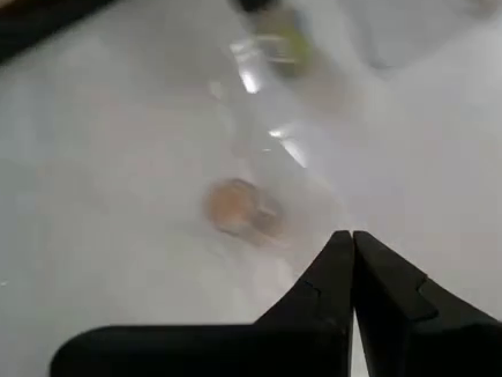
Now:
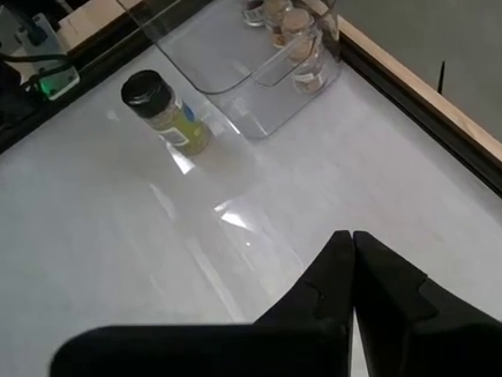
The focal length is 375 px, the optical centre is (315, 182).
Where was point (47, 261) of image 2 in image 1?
[98, 170]
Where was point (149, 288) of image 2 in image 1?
[207, 236]
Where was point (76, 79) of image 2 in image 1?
out of view
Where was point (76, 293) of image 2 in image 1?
[124, 216]
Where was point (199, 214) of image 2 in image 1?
[284, 158]
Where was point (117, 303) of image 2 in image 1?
[167, 243]
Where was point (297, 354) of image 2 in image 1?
on the gripper
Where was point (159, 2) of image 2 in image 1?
out of view
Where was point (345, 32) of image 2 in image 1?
out of view
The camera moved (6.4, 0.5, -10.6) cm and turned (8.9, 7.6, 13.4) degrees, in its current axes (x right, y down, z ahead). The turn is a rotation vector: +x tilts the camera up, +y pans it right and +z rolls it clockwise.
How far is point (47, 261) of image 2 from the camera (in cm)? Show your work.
Same point in image 1: (98, 170)
Lens distortion: small
Corrected for the turn = (98, 170) rotated by (-8.9, -7.6, -13.4) degrees = (32, 293)
Disparity in y = 293 − 261 = 32 px
Pixels from centre = 293 − 182 = 111 px
Depth = (focal length × move down − pixels from centre × move ahead) ÷ disparity = (375 × 0.5 − 111 × (-10.6)) ÷ 32 = (187.5 − (-1176.6)) ÷ 32 = 1364.1 ÷ 32 = 42.6 cm
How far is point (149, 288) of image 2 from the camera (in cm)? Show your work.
Same point in image 1: (207, 236)
Lens distortion: small
Corrected for the turn = (207, 236) rotated by (-8.9, -7.6, -13.4) degrees = (170, 333)
Disparity in y = 333 − 288 = 45 px
Pixels from centre = 333 − 182 = 151 px
Depth = (focal length × move down − pixels from centre × move ahead) ÷ disparity = (375 × 0.5 − 151 × (-10.6)) ÷ 45 = (187.5 − (-1600.6)) ÷ 45 = 1788.1 ÷ 45 = 39.7 cm
